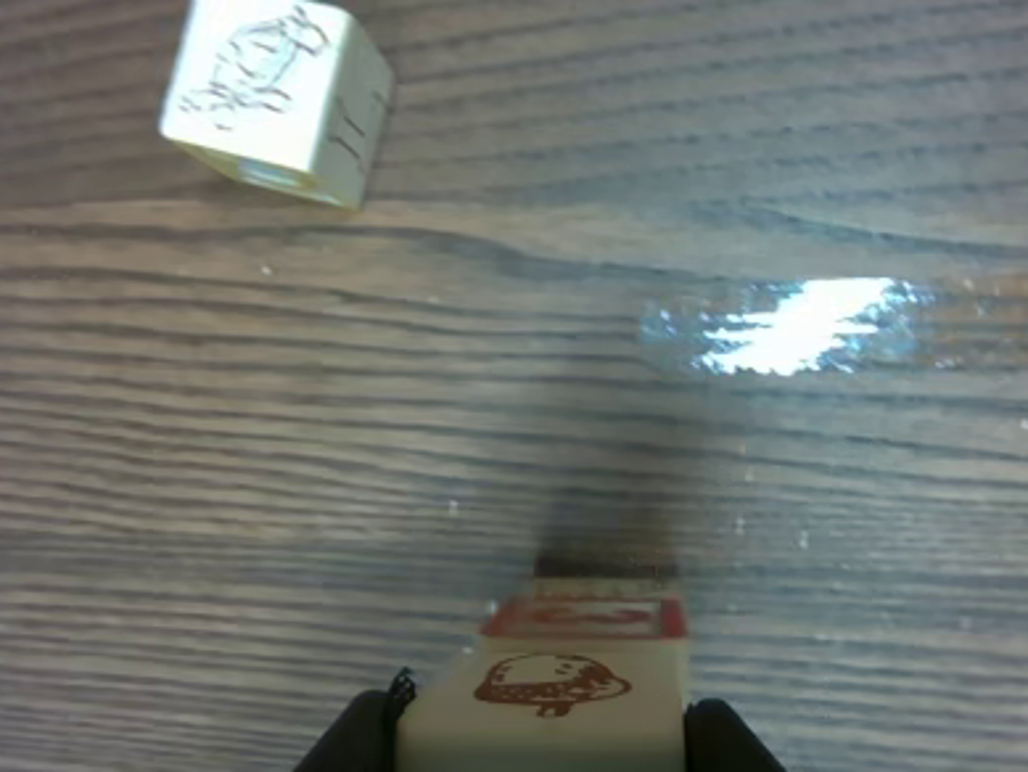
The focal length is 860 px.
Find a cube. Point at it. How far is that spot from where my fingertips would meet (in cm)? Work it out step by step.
Where the fingertips would meet: pixel (566, 745), depth ≈ 9.5 cm
Cube: pixel (278, 91), depth ≈ 15.5 cm
Ahead = object depth − fingertip depth = 15.5 − 9.5 = 6.0 cm
Right of the fingertips ≈ -5.2 cm
Down from the fingertips ≈ -9.6 cm
Straight-line distance = √(ahead² + right² + down²) = √(6.0² + (-5.2)² + (-9.6)²) = 12.5 cm
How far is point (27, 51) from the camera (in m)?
0.192
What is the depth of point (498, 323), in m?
0.180
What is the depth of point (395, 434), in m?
0.182
